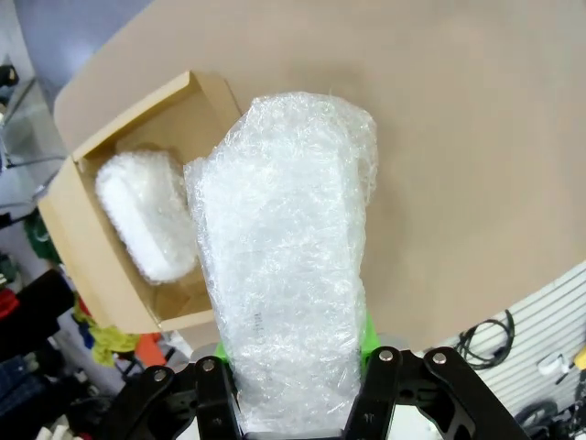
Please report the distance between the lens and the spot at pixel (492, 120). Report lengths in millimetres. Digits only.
332

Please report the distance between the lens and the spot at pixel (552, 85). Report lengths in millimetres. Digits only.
301

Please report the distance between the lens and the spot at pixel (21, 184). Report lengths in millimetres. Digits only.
1541

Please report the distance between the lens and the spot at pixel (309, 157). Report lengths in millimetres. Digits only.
100

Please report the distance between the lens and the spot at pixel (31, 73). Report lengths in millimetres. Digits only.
1332

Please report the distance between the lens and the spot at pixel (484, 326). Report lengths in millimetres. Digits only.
558

